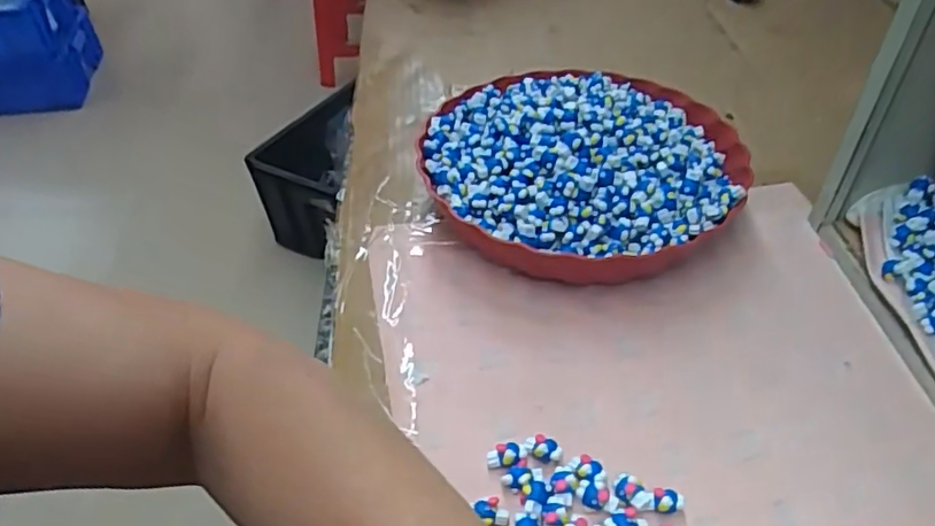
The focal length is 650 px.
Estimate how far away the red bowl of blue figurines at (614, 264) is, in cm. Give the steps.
Opposite edges: (419, 172), (754, 174)
Physical span: about 25.1 cm
Apparent span = sqrt((754 - 419)^2 + (174 - 172)^2) = 335 px
Depth = focal length * physical span / apparent span = 650 * 25.1 / 335 = 48.7 cm
